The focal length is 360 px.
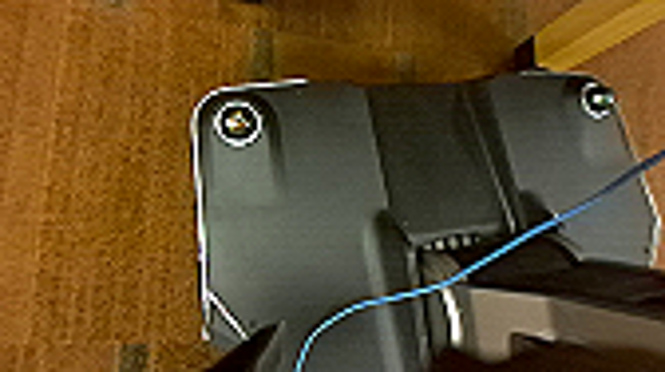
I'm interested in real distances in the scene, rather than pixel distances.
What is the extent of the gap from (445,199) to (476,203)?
0.048m

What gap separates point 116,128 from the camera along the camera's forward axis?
67.1cm

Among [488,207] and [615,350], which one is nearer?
[615,350]

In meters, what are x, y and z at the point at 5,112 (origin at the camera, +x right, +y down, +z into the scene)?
(-0.582, -0.131, 0.639)

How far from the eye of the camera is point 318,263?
41.6 cm

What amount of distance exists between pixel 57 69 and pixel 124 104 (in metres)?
0.133

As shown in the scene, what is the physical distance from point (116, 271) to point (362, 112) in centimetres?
52.2

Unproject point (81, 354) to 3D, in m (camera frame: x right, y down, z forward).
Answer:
(-0.433, 0.290, 0.618)

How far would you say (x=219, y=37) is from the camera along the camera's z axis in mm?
728

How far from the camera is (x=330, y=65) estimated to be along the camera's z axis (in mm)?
775

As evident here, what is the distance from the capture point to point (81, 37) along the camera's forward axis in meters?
0.676

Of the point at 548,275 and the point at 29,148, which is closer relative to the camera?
the point at 548,275

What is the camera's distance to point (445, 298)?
1.187 ft

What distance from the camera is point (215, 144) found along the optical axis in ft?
1.405

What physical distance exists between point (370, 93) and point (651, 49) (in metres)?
0.998

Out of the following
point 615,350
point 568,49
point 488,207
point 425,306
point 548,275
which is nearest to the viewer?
point 615,350

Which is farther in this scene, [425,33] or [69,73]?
[425,33]

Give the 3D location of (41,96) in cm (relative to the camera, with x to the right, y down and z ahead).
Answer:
(-52.9, -16.3, 65.3)

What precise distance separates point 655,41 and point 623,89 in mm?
199

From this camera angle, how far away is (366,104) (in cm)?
47.6

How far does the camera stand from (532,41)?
82.3cm

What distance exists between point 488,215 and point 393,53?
0.469 meters

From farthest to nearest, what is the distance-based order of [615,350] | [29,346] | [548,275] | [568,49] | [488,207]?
[568,49] → [29,346] → [488,207] → [548,275] → [615,350]
